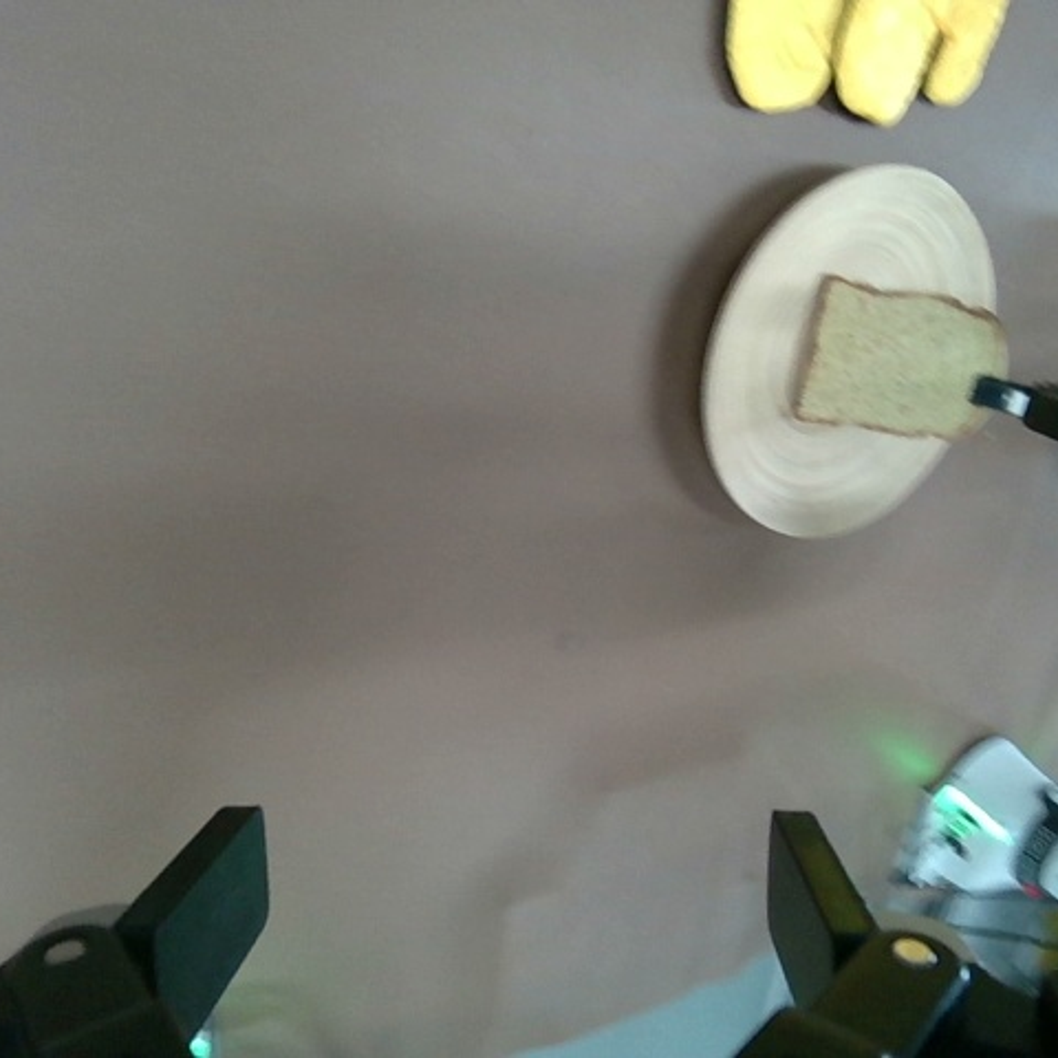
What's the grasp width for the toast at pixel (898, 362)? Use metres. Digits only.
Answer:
0.118
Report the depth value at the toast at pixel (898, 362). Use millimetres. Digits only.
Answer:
710
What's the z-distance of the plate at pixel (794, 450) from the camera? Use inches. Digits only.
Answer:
28.4
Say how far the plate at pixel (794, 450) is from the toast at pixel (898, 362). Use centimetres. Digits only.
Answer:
11.2
